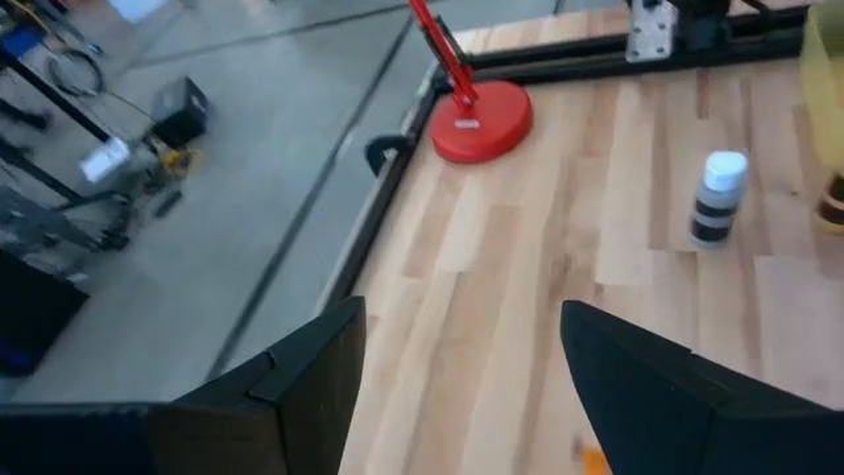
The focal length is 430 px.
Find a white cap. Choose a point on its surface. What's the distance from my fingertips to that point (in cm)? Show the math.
Where the fingertips would meet: pixel (465, 316), depth ≈ 11.0 cm
White cap: pixel (725, 172), depth ≈ 33.2 cm
Ahead = object depth - fingertip depth = 33.2 - 11.0 = 22.2 cm
Right of the fingertips ≈ 22.5 cm
Down from the fingertips ≈ -7.3 cm
Total distance = √(ahead² + right² + down²) = √(22.2² + 22.5² + (-7.3)²) = 32.4 cm
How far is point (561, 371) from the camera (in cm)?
38.5
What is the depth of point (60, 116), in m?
3.919
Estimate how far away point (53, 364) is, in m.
2.042
